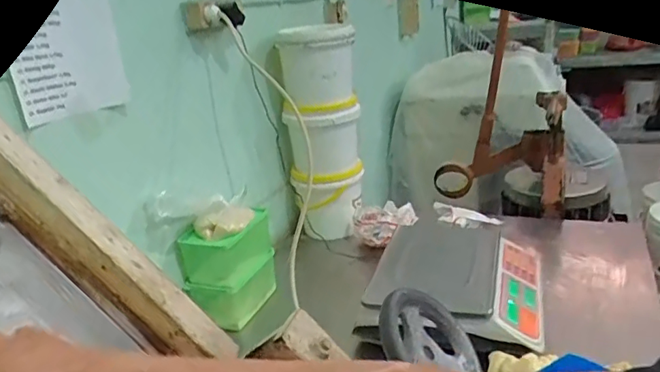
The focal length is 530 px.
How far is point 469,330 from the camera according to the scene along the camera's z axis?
3.006 feet

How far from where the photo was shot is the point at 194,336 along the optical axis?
56.5 cm

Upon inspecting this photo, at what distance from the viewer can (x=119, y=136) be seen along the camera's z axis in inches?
36.79

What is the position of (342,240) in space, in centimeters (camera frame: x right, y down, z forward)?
(3.3, 14.5, 141.3)

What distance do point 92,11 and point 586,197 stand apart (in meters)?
1.348

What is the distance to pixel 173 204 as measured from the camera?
1.088 meters

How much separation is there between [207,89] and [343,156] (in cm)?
41.1

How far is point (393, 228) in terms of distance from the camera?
1290 mm

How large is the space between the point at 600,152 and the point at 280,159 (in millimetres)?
1464

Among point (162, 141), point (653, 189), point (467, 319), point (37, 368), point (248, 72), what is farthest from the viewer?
point (653, 189)

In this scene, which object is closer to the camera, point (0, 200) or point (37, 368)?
point (37, 368)

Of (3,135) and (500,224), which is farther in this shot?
(500,224)

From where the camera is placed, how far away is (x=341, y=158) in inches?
55.60

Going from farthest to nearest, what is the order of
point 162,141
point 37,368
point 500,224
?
point 500,224 > point 162,141 > point 37,368

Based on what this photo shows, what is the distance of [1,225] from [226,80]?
0.704 m

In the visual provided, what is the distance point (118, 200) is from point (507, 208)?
1.046 metres

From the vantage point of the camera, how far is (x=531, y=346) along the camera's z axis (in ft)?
2.925

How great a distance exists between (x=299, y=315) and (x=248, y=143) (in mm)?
817

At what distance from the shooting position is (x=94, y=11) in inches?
34.02

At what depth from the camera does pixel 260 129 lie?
50.62 inches

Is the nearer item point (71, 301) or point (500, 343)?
point (71, 301)

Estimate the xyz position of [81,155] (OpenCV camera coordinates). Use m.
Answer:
(-0.412, -0.051, 0.885)

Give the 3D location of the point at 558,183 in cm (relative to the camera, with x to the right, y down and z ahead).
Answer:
(68.3, -0.7, 158.9)
